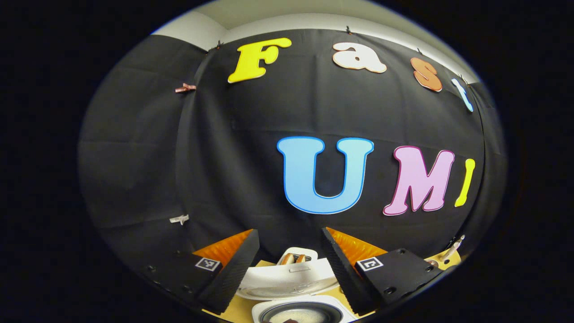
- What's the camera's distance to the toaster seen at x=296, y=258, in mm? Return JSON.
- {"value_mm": 428}
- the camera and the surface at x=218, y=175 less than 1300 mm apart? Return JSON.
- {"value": true}
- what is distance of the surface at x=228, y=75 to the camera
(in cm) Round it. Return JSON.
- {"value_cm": 52}
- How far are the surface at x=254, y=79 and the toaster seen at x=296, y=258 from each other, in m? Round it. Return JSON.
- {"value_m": 0.83}
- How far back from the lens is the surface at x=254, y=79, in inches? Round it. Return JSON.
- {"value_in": 20}
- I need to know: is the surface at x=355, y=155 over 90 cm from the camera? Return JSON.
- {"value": false}
